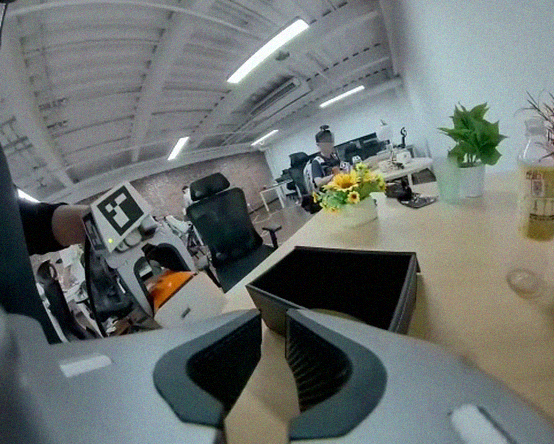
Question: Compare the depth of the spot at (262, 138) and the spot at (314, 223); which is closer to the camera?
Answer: spot at (314, 223)

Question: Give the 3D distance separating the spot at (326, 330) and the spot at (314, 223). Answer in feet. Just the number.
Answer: 2.2

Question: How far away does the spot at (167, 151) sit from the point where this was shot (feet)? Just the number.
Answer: 13.5

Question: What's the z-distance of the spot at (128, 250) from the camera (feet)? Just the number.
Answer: 0.7

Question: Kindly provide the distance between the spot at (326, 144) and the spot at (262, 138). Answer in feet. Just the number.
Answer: 11.7

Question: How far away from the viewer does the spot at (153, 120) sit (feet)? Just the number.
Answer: 8.8

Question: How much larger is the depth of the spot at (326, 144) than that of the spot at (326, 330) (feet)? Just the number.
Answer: 5.9

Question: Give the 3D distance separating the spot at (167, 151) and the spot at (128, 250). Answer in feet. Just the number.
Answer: 17.0

